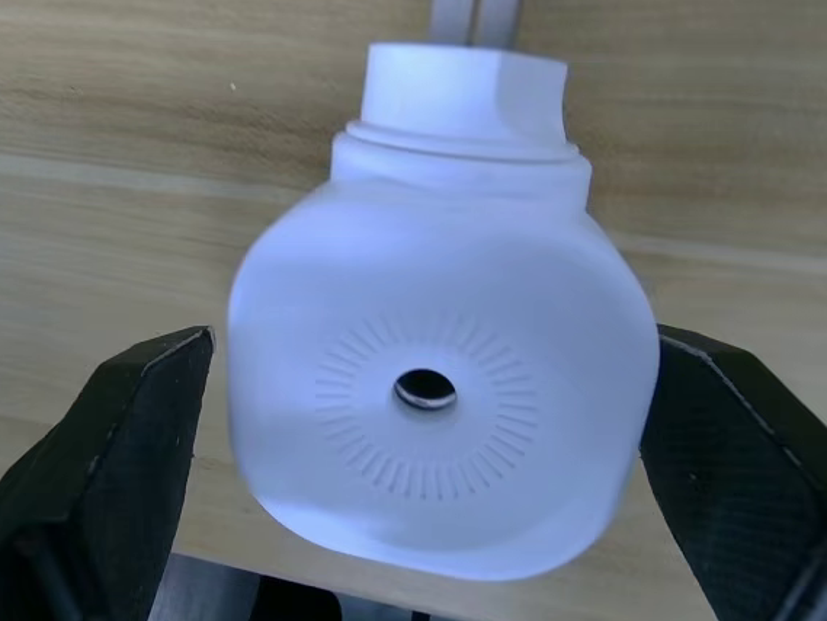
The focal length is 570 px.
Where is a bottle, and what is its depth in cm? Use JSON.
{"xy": [444, 341], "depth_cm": 7.3}
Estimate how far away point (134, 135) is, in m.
0.117
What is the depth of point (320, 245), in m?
0.074
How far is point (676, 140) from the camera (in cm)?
9.9
